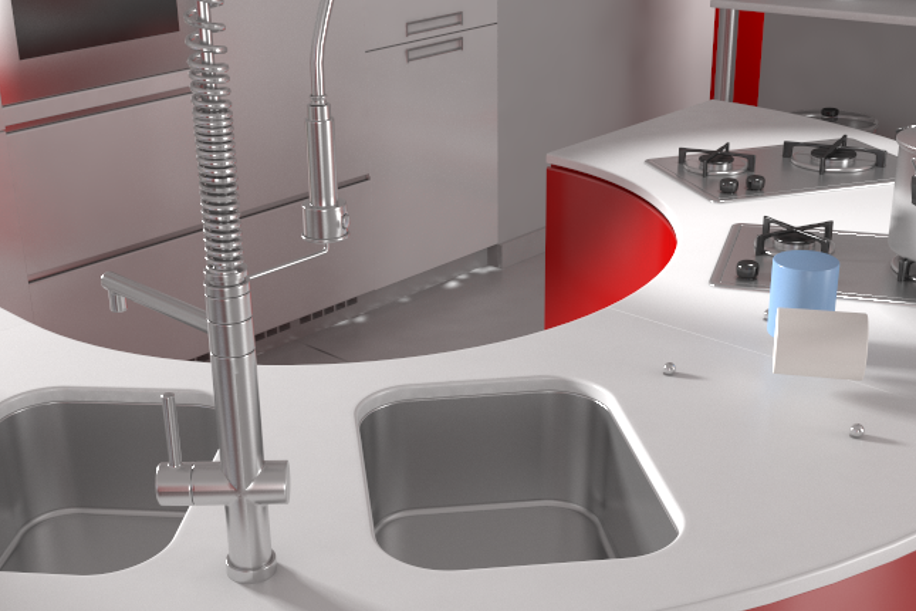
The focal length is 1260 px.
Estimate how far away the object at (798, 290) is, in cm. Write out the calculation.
Edges: (774, 256), (774, 335)
Real span ≈ 10.2 cm
Apparent span = 335 - 256 = 79 px
Depth = focal length · real span / apparent span = 1260 · 10.2 / 79 = 162.7 cm
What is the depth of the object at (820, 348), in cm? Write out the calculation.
Edges: (773, 344), (867, 344)
Real span ≈ 11.3 cm
Apparent span = 867 - 773 = 94 px
Depth = focal length · real span / apparent span = 1260 · 11.3 / 94 = 151.5 cm
